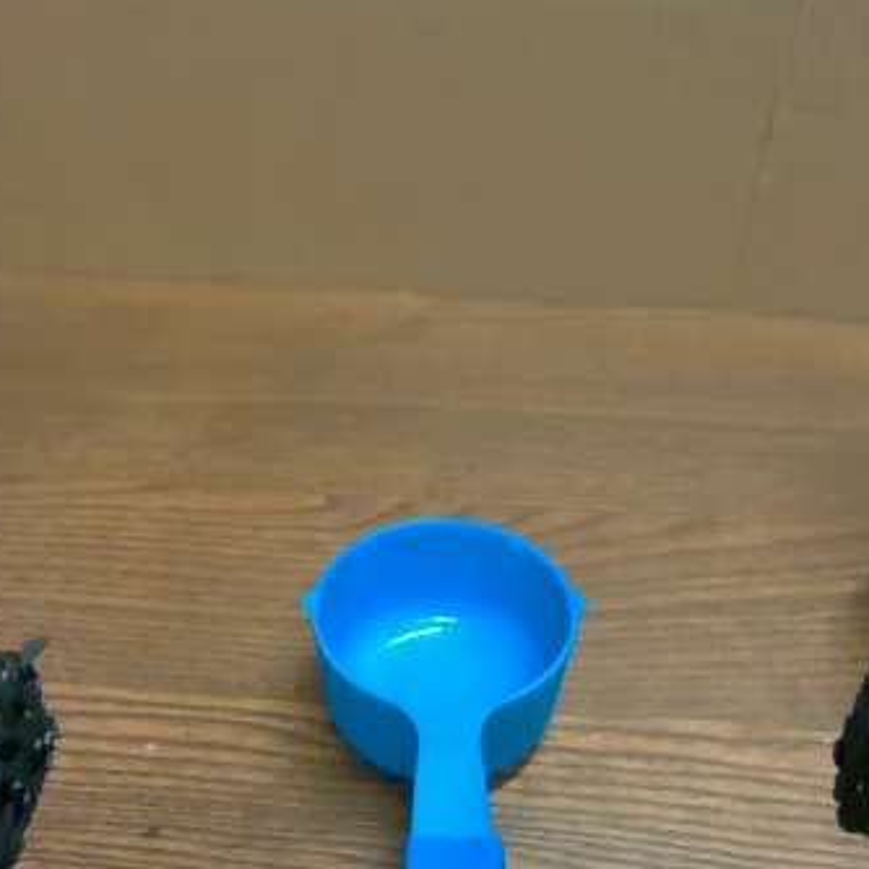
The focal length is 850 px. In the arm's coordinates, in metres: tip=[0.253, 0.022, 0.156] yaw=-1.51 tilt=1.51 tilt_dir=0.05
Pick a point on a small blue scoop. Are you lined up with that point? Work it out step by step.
Small blue scoop: pixel (446, 607)
Where the gripper would land if lowered vertically: below the picture
Gap right in the picture ≈ 0.004 m
Gap up in the picture ≈ 0.173 m
Picture right, in the arm's axes = (cos(yaw), sin(yaw)) = (cos(-1.51), sin(-1.51)) = (0.061, -0.998)
Picture up, in the arm's axes = (-sin(yaw), cos(yaw)) = (0.998, 0.061)
Move = gap right × picture right + gap up × picture up = 0.004 × (0.061, -0.998) + 0.173 × (0.998, 0.061) = (0.173, 0.007) m
New position = tip + move = (0.253, 0.022) + (0.173, 0.007) = (0.426, 0.029) m
Length of the move = √(0.173² + 0.007²) = 0.173 m
Lined up (within 0.02 m)? 0.173 ≥ 0.02, so no
